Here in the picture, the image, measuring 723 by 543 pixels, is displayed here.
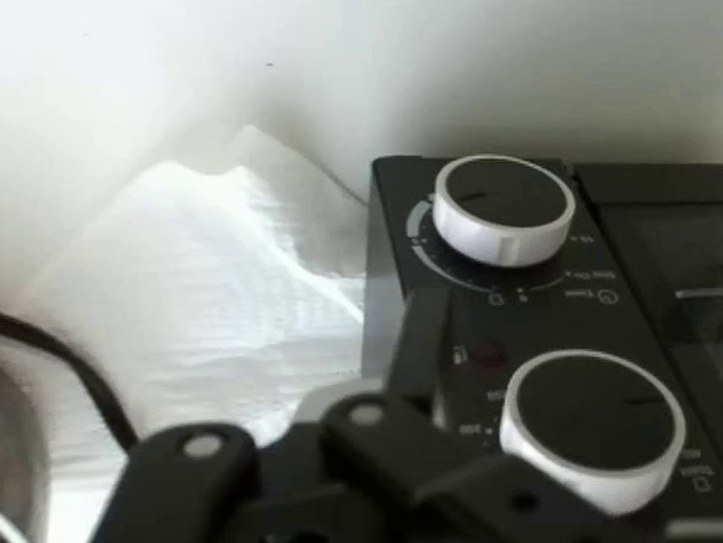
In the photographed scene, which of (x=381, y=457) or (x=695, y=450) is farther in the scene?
(x=695, y=450)

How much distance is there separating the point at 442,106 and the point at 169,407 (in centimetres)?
15.5

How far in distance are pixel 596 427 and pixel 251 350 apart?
0.175 meters

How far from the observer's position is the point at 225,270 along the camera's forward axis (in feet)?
1.108

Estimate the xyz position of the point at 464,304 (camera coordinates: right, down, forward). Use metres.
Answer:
(0.029, 0.009, 0.254)

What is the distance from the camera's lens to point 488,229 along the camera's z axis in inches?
10.26

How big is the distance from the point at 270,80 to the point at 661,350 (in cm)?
16.0

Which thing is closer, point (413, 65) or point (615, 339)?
point (615, 339)

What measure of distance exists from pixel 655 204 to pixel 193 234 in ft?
0.531

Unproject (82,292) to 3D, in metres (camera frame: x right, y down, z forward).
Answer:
(-0.097, 0.007, 0.349)

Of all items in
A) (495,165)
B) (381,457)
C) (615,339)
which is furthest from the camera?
(495,165)

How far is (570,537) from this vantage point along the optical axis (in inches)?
3.41

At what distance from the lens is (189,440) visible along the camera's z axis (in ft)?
0.373

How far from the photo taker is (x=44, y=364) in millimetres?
362

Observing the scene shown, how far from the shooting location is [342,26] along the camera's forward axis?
310 millimetres

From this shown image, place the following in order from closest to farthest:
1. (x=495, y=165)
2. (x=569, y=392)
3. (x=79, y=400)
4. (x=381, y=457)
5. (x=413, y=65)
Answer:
(x=381, y=457), (x=569, y=392), (x=495, y=165), (x=413, y=65), (x=79, y=400)

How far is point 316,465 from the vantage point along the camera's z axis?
0.385 feet

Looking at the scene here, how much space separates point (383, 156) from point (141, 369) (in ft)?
0.398

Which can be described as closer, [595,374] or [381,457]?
[381,457]

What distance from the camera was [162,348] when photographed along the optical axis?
359 mm

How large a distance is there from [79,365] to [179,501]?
271 mm

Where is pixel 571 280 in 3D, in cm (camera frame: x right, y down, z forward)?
(6.2, 0.3, 26.4)

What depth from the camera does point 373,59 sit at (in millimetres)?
317
